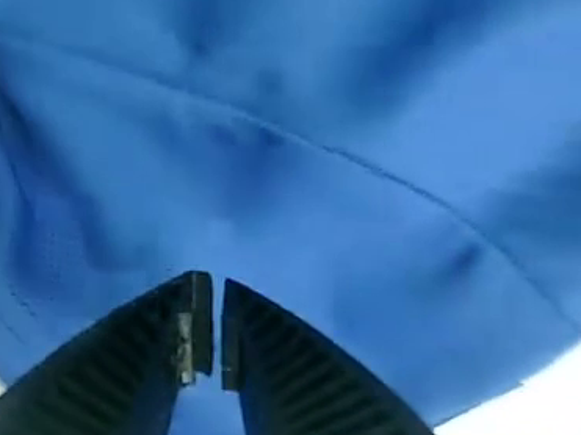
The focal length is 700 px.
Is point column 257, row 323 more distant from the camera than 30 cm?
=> nope
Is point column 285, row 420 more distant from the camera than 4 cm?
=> yep
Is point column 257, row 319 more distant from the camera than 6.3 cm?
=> yep
